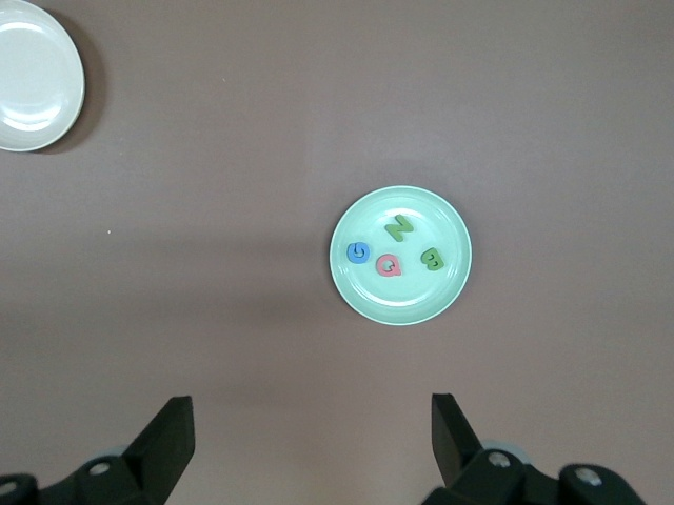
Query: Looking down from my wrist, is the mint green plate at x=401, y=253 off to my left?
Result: no
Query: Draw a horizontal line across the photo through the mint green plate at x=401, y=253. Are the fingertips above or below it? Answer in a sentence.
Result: In the photo, the fingertips are below the mint green plate at x=401, y=253.
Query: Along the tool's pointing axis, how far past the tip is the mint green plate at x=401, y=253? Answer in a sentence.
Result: That'd be 431 mm.
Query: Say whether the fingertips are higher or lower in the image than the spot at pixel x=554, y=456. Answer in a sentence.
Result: The fingertips are higher in the image.
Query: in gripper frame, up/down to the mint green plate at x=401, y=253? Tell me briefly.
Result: 11 mm up in the tool frame.
